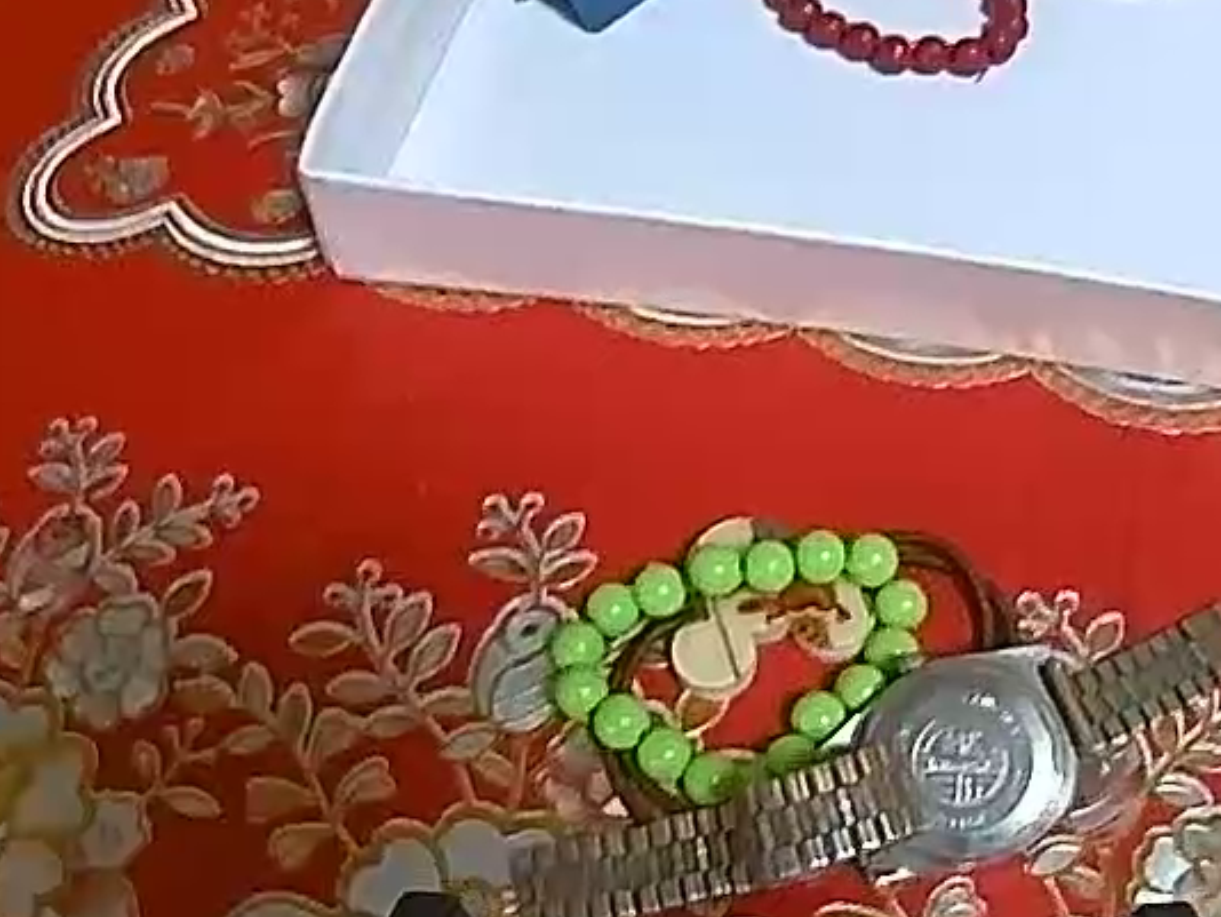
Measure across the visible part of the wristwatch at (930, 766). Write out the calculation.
Real size: about 12.6 cm
Edges: (522, 858), (1207, 705)
Size in the image = sqrt((1207 - 522)^2 + (858 - 705)^2) = 702 px
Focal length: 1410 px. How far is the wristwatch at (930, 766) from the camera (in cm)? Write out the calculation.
Depth = focal length * real size / size in the image = 1410 * 12.6 / 702 = 25.3 cm
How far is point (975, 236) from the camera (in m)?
0.306
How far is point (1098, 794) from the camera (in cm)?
24.4
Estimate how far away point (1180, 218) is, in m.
0.312
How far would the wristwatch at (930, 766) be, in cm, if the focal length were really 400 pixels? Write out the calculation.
Depth = focal length * real size / size in the image = 400 * 12.6 / 702 = 7.2 cm
